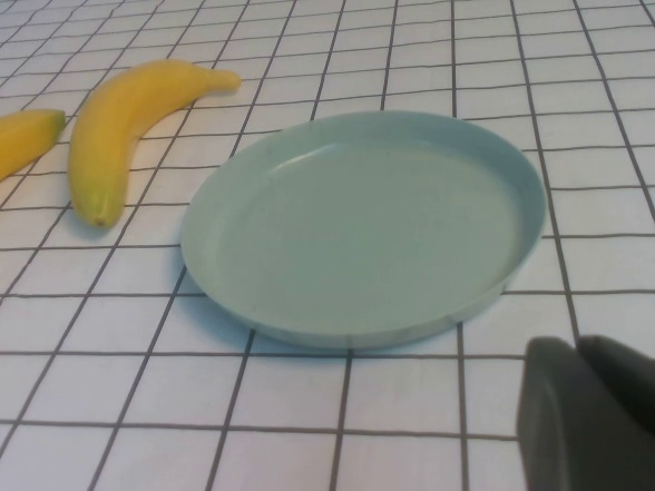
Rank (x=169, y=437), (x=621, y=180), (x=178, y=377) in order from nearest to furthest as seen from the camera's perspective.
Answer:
(x=169, y=437)
(x=178, y=377)
(x=621, y=180)

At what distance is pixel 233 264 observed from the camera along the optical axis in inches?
14.19

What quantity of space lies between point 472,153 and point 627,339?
152 mm

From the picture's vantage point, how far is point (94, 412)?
29.8 cm

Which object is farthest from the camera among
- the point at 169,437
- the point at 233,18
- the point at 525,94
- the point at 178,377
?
the point at 233,18

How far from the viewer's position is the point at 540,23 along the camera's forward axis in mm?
548

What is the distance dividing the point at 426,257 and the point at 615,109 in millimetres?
184

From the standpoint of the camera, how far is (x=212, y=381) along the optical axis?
0.303m

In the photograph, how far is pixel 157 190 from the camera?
43.1cm

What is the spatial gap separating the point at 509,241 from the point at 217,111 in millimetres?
256

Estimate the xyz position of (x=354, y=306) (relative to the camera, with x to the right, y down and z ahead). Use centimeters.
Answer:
(1.3, 2.9, 32.4)

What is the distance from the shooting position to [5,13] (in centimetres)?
75.6

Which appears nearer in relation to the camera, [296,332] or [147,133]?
[296,332]

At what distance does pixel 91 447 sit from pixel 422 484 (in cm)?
13.8

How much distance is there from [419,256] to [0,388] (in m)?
0.211

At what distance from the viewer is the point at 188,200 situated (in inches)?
16.45

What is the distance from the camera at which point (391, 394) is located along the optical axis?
28.4 cm

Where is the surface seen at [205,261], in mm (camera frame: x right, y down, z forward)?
(-65, 8, 360)

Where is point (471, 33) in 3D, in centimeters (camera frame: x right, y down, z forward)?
(11.5, -16.9, 55.2)

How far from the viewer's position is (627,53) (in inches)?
19.32

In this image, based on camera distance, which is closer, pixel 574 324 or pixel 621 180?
pixel 574 324

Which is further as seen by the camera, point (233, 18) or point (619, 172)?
point (233, 18)

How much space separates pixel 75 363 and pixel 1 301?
7.5 cm
